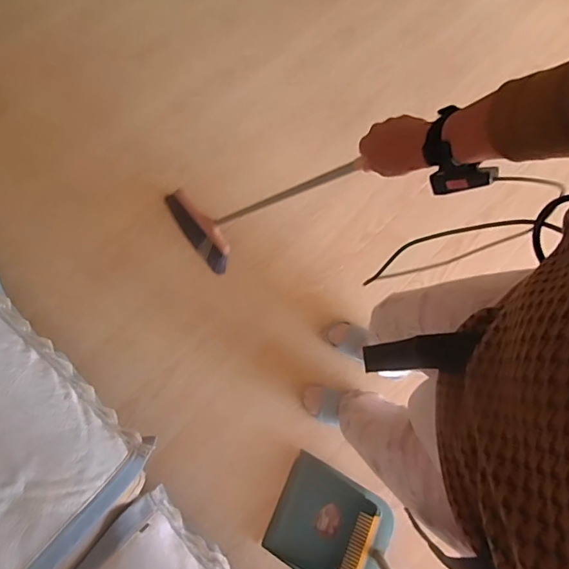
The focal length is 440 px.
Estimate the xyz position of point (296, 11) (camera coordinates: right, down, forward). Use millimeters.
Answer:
(35, -994, 1589)

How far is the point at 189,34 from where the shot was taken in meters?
1.476

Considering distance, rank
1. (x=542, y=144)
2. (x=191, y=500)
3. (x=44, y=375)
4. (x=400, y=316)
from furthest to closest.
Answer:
(x=191, y=500), (x=44, y=375), (x=400, y=316), (x=542, y=144)

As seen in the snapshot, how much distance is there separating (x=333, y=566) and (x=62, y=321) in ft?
3.139

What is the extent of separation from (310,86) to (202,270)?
0.756 metres

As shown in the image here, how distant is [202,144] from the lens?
1.397 metres

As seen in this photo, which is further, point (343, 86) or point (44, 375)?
point (343, 86)

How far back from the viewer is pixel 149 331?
126.6 centimetres

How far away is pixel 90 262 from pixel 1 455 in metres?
0.578

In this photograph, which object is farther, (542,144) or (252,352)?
(252,352)

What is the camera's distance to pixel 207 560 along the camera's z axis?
99.3 cm

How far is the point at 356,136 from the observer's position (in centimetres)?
151.0

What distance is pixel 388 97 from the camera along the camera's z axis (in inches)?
61.42

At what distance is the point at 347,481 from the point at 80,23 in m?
1.629

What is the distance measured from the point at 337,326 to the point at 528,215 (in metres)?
0.611

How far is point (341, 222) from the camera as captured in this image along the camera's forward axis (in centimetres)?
143.8

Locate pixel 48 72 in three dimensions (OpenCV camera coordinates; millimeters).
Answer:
(-751, -675, 1294)

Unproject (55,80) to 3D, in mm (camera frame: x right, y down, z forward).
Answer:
(-721, -642, 1286)

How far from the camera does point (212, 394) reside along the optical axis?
50.19 inches

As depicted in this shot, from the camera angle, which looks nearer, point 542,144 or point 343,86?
point 542,144

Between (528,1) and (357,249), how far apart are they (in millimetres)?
1079

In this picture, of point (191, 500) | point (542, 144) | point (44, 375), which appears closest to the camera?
point (542, 144)

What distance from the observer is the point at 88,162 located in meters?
1.249
